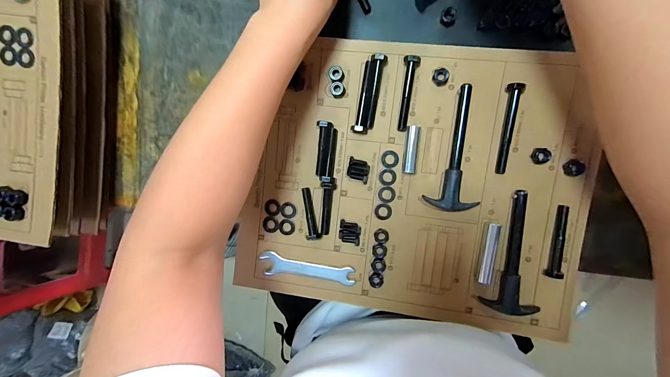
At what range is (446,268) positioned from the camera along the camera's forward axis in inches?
13.11

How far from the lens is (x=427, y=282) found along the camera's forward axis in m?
0.337

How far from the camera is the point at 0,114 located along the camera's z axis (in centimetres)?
31.5

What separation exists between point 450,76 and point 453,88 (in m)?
0.013

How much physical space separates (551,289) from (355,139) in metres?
0.267

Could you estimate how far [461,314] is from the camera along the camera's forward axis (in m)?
0.336

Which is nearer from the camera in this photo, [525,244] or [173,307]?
[173,307]

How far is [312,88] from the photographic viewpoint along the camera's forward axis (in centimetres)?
33.4

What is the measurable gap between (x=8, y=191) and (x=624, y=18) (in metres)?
0.564

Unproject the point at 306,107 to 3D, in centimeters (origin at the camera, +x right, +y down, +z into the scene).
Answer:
(-3.3, -9.3, 33.6)

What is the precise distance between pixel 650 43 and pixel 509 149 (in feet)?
0.439

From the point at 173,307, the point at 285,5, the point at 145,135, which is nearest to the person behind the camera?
the point at 173,307

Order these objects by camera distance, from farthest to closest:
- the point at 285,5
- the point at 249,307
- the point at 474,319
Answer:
the point at 249,307
the point at 474,319
the point at 285,5

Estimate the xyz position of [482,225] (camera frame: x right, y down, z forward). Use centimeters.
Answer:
(16.3, 4.1, 32.5)

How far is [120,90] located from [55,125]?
8.9 cm

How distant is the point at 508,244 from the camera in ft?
1.048

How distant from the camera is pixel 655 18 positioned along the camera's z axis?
183 mm

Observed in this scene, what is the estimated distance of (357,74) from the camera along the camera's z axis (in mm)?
325

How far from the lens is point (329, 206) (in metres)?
0.343

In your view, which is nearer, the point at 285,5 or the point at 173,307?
the point at 173,307

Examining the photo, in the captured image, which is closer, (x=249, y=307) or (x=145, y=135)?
(x=145, y=135)

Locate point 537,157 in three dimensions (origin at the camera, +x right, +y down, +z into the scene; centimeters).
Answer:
(21.0, -3.2, 30.5)
